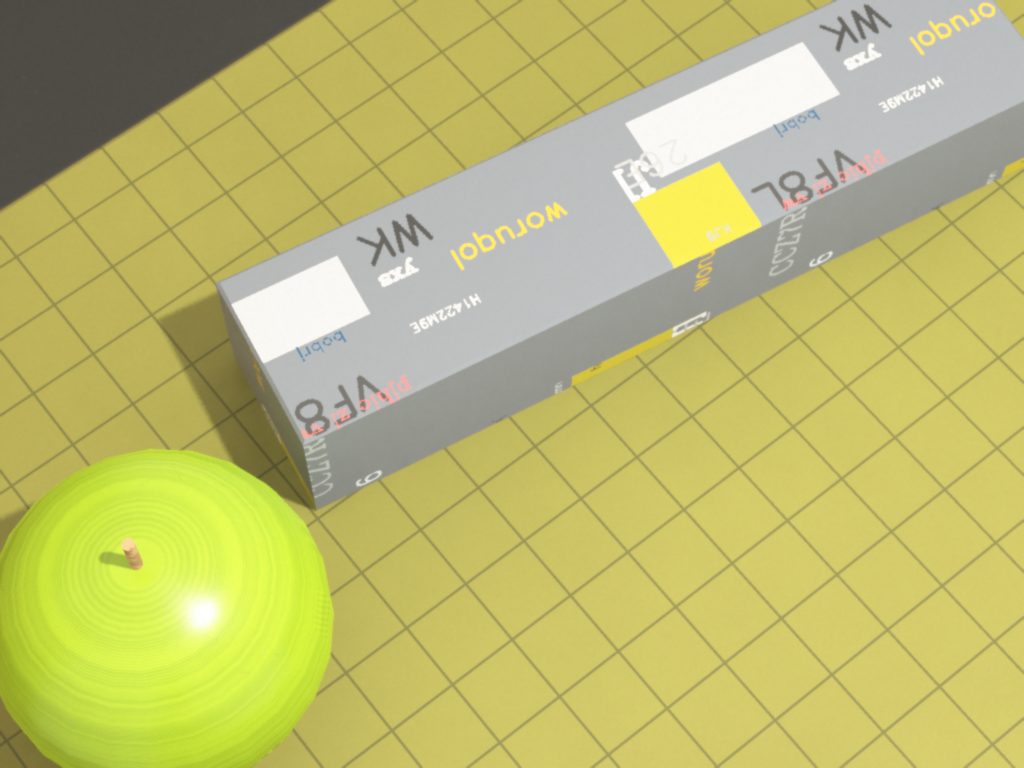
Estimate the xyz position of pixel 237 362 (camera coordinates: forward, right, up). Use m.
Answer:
(0.487, -0.063, 0.005)

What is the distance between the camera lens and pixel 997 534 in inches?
18.53

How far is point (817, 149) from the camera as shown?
1.546 feet

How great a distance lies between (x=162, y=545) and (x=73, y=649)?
1.00 inches

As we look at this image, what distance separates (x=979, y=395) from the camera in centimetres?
48.6

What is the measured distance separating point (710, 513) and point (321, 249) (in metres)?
0.104

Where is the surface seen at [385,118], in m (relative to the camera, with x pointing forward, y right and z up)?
(0.518, -0.031, 0.065)

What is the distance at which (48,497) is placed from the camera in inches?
16.42

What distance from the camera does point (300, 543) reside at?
41.9 cm

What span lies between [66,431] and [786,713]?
173 millimetres

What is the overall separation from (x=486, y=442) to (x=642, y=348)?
42 millimetres

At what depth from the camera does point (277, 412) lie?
1.499ft

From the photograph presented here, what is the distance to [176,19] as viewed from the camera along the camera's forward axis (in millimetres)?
1481

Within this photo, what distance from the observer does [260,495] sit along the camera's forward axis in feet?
1.375

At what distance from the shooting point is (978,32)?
485mm

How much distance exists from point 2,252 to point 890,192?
0.208 m

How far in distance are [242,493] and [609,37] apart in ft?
0.571

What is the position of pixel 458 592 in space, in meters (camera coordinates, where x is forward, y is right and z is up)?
(0.464, -0.012, -0.046)
